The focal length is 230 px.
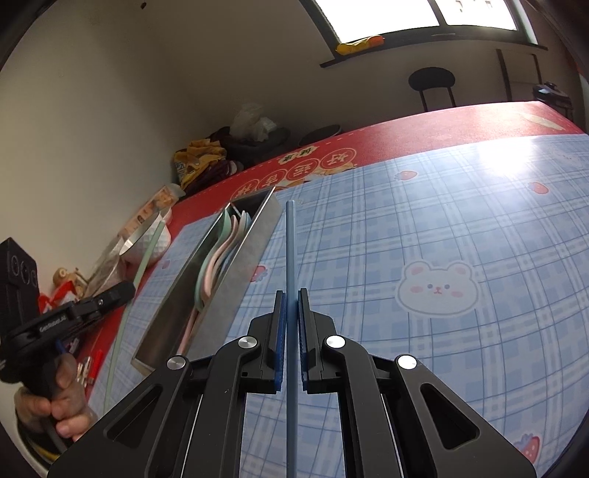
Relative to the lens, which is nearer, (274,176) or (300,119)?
(274,176)

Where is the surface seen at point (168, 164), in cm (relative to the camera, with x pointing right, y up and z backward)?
(-59.3, 38.9, -94.5)

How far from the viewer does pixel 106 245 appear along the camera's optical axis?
0.647 metres

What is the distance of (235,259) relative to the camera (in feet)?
0.763

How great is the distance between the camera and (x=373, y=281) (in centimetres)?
17.7

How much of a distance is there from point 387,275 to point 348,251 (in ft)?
0.165

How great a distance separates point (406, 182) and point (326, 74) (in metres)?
1.014

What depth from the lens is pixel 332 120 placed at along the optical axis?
3.497ft

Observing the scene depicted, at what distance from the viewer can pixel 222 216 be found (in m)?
0.334

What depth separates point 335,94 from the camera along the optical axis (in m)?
0.961

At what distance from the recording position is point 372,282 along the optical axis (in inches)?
6.95

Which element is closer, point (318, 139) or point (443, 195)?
point (443, 195)

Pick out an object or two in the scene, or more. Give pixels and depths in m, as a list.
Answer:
- box (235,279): 0.229 m
- blue chopstick (291,243): 0.137 m

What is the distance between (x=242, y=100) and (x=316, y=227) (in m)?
1.179

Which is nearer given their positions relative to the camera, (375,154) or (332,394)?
(332,394)

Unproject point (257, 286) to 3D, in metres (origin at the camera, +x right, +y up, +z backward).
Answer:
(-0.035, -0.046, -0.241)

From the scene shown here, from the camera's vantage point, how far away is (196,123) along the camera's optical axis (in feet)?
3.680

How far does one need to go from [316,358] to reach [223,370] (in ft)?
0.104
